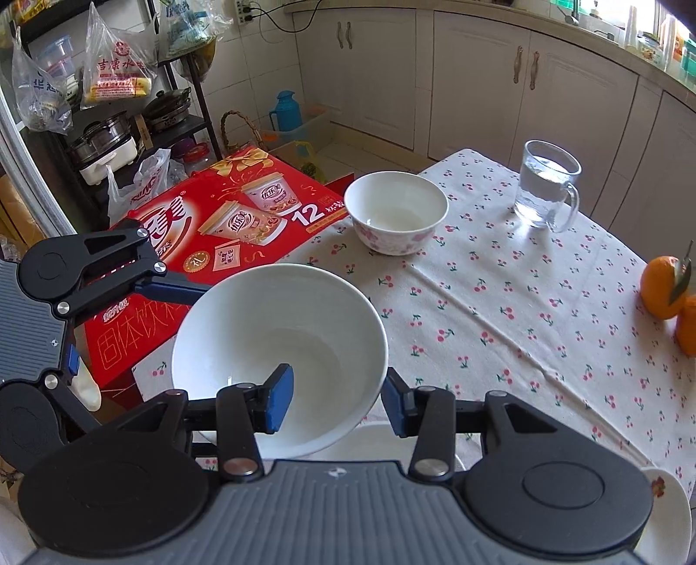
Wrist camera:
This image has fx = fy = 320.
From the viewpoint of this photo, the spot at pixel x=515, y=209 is 15.2 in away.
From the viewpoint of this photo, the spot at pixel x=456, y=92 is 38.9 in away.
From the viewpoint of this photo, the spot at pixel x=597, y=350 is 10.1 in away.
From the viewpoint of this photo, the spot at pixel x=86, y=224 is 37.9 in away.
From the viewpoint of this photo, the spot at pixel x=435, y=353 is 11.0 in away.
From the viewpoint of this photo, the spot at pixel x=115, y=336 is 13.5 in away.
